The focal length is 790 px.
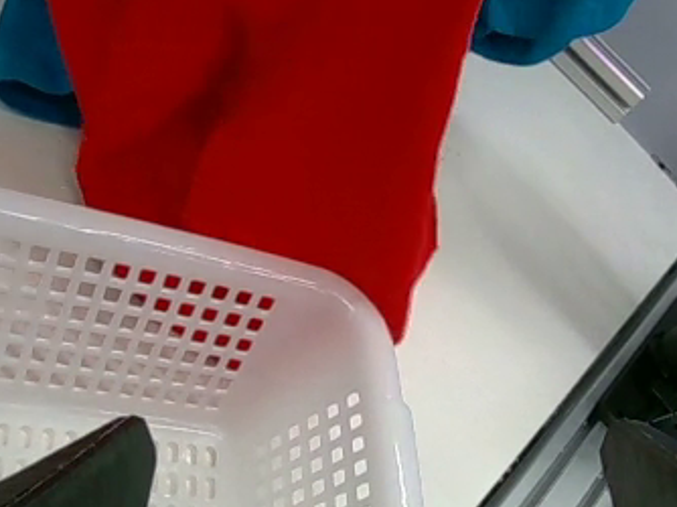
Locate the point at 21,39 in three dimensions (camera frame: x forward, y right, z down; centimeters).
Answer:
(44.7, -17.0, -11.4)

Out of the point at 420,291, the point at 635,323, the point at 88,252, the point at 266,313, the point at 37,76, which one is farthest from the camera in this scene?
the point at 635,323

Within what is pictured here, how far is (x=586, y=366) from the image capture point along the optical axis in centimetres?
56.5

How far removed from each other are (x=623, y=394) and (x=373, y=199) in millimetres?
304

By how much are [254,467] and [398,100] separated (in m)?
0.187

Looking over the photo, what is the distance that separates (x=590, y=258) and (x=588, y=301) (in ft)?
0.156

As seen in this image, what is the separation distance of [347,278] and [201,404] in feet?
0.322

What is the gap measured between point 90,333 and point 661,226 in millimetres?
558

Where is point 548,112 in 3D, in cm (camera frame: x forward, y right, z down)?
(73.1, 19.4, -12.9)

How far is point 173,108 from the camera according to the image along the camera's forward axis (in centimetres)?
38.1

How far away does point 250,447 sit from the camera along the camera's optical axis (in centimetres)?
38.9

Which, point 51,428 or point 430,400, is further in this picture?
point 430,400

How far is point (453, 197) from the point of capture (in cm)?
59.7

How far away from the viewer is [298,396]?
0.369m

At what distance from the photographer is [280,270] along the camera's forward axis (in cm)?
34.9

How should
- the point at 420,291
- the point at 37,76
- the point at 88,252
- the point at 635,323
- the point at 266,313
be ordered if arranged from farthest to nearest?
the point at 635,323 > the point at 420,291 > the point at 37,76 > the point at 266,313 > the point at 88,252

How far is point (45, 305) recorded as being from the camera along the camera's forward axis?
1.110 feet

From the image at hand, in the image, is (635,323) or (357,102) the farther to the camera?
(635,323)

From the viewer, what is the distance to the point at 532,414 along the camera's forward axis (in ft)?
1.684

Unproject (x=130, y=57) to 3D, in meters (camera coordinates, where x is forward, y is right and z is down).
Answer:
(0.370, -0.093, -0.087)

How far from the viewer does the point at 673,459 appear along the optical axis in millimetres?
111

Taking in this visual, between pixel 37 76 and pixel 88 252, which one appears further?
pixel 37 76

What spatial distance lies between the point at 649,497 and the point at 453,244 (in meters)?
0.452
